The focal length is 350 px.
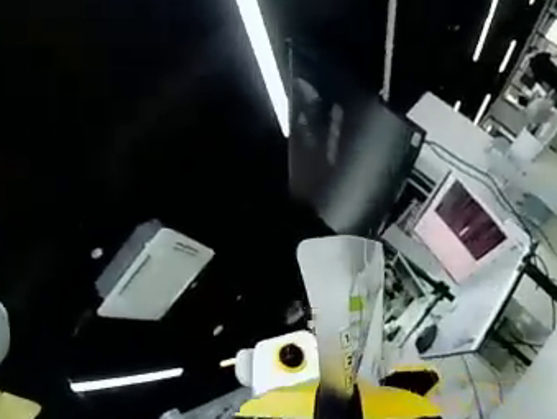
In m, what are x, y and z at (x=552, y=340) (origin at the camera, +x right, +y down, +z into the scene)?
(0.485, 0.237, 0.449)

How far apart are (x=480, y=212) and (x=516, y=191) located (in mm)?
3373

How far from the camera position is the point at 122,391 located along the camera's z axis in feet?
12.713

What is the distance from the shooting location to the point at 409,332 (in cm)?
135.7

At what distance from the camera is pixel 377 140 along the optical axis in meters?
0.664

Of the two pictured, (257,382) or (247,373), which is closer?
(257,382)

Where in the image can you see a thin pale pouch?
[345, 303]

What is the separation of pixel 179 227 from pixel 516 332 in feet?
9.365

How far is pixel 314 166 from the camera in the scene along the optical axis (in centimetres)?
96.2

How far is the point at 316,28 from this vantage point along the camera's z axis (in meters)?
2.624

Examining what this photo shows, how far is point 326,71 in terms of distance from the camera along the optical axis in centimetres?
65.4

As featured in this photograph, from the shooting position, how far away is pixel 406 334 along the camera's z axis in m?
1.382

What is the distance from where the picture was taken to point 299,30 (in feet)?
8.353

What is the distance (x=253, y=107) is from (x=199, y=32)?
890mm

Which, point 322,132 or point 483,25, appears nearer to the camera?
point 322,132

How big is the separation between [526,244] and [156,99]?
7.466ft

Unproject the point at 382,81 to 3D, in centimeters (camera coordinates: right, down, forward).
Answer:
(114.1, -149.7, 369.4)

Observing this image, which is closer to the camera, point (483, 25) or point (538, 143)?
point (538, 143)
